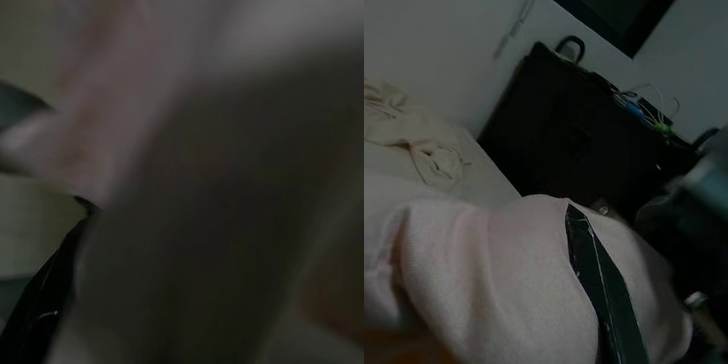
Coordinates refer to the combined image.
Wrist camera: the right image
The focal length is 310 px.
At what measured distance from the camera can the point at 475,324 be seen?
59 millimetres

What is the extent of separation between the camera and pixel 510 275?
0.07 m

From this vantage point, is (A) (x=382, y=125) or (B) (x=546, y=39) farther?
(B) (x=546, y=39)

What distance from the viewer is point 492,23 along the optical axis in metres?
1.02

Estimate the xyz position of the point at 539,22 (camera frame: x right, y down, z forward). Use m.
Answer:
(-0.024, -0.585, 1.131)

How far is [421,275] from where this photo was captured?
0.06 metres

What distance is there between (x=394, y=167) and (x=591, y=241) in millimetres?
775

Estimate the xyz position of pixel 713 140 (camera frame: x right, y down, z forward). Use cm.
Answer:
(7.7, -1.9, 14.7)

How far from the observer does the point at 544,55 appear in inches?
44.15

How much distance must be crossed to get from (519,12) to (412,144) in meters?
0.59

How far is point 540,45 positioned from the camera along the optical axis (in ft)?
3.72

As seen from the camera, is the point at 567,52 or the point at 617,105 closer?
the point at 617,105

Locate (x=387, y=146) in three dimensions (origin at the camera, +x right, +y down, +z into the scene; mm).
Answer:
(-425, -95, 806)

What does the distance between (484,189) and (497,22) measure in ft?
1.90

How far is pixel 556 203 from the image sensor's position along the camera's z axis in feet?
0.36

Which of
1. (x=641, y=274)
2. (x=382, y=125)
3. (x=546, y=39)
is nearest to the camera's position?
(x=641, y=274)

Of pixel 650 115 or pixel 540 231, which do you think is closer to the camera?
pixel 540 231

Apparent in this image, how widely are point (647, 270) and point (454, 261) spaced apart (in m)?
0.08

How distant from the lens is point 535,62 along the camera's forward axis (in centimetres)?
114.5

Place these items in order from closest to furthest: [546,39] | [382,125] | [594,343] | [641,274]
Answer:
[594,343] → [641,274] → [382,125] → [546,39]

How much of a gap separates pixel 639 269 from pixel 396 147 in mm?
844

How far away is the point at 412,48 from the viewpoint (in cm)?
92.0

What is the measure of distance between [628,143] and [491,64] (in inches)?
22.84
